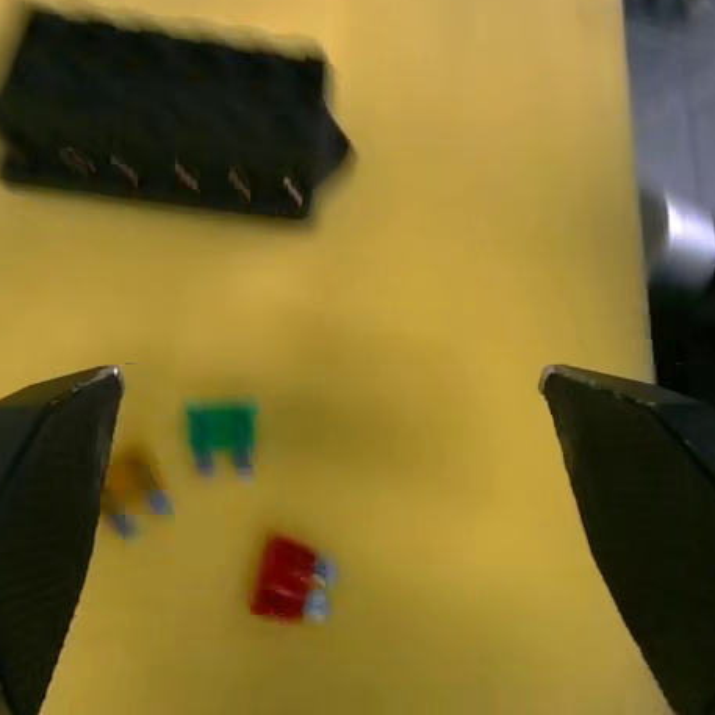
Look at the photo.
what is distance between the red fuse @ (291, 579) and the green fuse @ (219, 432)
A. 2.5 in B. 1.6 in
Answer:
B
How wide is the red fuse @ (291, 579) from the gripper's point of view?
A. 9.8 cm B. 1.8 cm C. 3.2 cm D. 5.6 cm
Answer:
B
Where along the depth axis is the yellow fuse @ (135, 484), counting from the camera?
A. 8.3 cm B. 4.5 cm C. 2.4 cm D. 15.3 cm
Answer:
D
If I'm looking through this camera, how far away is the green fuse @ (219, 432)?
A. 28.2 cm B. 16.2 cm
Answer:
B
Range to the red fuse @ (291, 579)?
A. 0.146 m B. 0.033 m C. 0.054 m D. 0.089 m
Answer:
A
